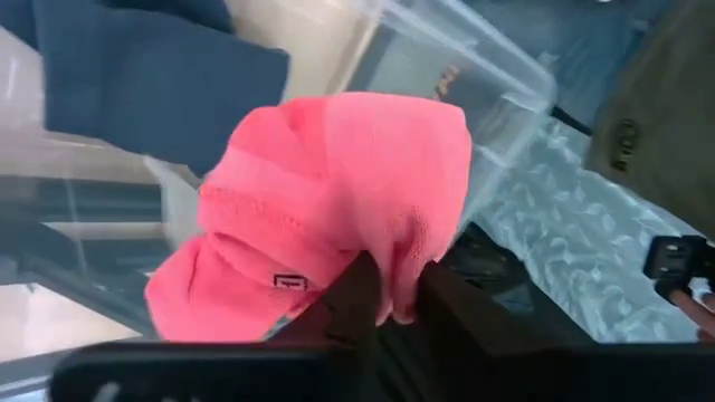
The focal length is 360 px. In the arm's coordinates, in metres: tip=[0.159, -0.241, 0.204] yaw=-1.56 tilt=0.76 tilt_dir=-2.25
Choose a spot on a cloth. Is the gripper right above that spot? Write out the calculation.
Cloth: at (158, 79)
Going straight down, the gripper lands at: (203, 65)
Gap right in the picture ≈ -0.025 m
Gap up in the picture ≈ -0.004 m
Picture right, in the arm's axes = (cos(yaw), sin(yaw)) = (cos(-1.56), sin(-1.56)) = (0.011, -1.000)
Picture up, in the arm's axes = (-sin(yaw), cos(yaw)) = (1.000, 0.011)
Move = gap right · picture right + gap up · picture up = -0.025 · (0.011, -1.000) + (-0.004) · (1.000, 0.011) = (-0.004, 0.025) m
New position = tip + move = (0.159, -0.241) + (-0.004, 0.025) = (0.155, -0.216) m
Distance to move = √((-0.004)² + 0.025²) = 0.025 m
Lined up (within 0.02 m)? 0.025 ≥ 0.02, so no
